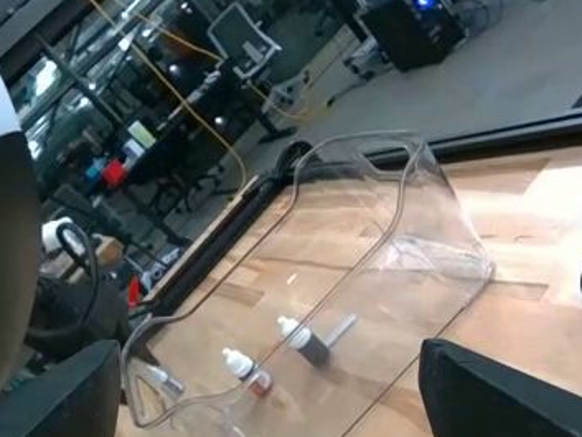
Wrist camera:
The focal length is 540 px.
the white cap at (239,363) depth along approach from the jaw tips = 297 millimetres
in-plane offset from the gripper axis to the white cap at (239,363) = 5 millimetres to the left; 167 millimetres down
